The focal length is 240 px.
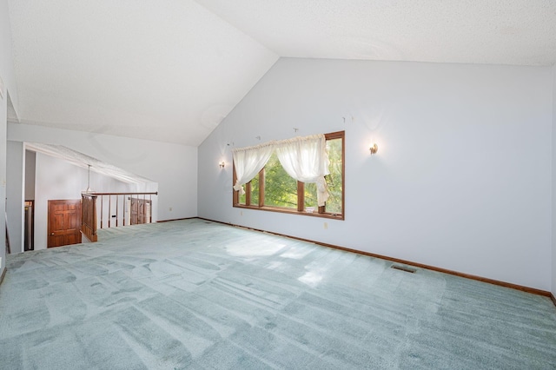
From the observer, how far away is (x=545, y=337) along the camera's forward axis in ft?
5.99

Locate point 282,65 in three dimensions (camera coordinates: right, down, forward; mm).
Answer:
(100, -2491, 5008)

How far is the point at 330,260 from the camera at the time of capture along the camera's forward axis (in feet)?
11.5

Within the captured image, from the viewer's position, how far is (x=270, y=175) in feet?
18.3

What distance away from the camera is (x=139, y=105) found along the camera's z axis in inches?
197

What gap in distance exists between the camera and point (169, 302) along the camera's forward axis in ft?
7.45

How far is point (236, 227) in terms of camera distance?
5988mm

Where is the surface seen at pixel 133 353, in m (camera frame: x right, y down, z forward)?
(-0.96, 1.12, 1.60)

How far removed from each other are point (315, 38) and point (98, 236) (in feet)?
17.9

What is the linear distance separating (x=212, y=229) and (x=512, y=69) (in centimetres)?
561

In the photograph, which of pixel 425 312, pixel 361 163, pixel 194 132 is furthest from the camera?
pixel 194 132

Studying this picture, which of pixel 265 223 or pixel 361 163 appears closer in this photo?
pixel 361 163

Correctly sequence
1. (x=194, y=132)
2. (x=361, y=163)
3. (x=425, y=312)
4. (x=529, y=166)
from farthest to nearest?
(x=194, y=132) > (x=361, y=163) > (x=529, y=166) > (x=425, y=312)

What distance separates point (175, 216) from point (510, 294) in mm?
7023

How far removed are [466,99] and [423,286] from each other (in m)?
2.30

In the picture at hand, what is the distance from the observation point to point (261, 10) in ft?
10.1

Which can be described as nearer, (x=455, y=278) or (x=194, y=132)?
(x=455, y=278)

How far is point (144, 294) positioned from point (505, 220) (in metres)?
4.00

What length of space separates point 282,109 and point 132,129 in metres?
3.63

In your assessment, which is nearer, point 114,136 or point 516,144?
point 516,144

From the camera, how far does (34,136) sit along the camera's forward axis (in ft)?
15.8

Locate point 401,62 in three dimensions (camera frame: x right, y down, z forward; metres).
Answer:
(1.77, -1.76, 3.43)

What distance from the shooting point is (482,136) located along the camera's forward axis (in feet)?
9.35
